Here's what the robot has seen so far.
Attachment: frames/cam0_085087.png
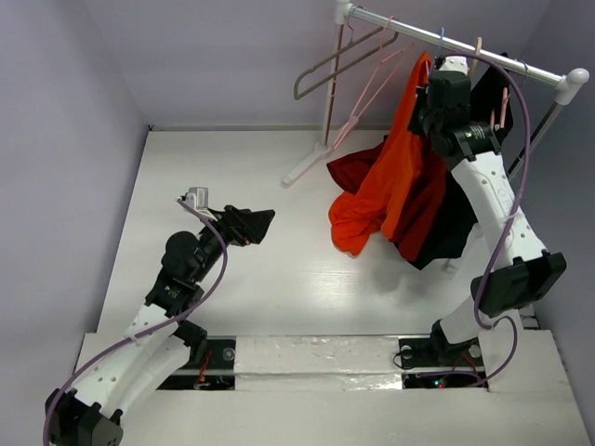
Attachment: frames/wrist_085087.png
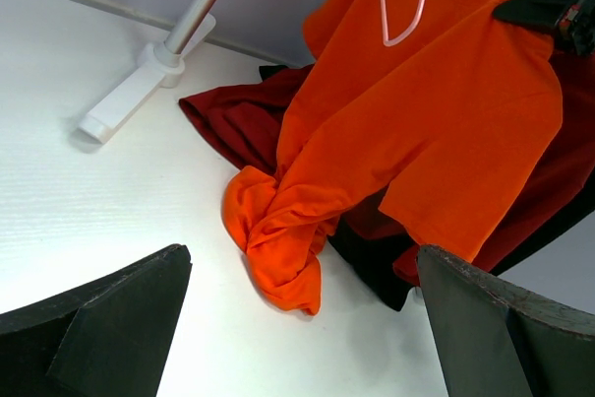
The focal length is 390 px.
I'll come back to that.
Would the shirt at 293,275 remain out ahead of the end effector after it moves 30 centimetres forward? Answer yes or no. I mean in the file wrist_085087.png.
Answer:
no
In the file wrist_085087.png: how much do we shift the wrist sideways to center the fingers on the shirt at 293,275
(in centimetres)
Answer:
left 2
